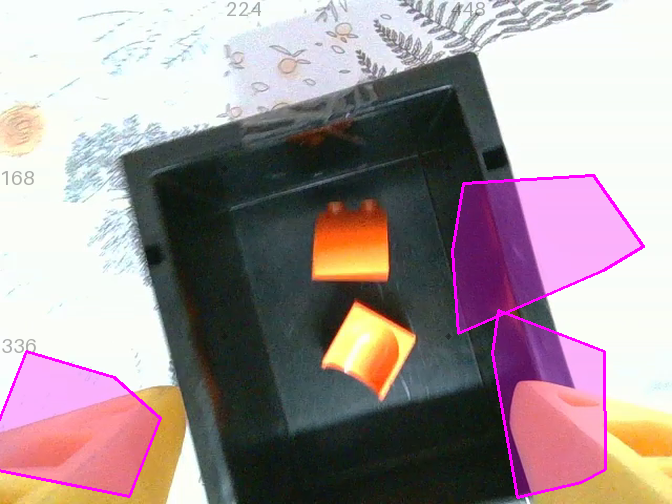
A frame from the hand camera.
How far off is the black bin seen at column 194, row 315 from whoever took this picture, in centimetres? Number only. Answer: 13.7
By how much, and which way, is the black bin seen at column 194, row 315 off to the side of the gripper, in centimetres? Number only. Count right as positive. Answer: -5.1
